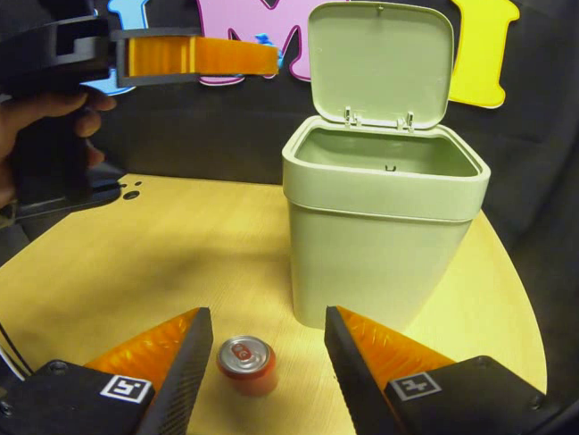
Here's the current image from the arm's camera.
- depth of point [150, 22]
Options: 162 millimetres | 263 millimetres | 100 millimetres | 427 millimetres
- 427 millimetres
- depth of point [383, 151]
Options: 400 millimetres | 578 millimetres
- 400 millimetres
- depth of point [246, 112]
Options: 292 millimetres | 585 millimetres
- 585 millimetres
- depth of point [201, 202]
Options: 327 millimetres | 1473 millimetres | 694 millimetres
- 694 millimetres
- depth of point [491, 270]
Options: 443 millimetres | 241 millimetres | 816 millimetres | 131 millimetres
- 443 millimetres
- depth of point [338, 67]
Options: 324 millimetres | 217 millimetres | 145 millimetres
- 324 millimetres
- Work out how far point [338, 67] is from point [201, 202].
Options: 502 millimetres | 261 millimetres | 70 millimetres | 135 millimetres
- 502 millimetres
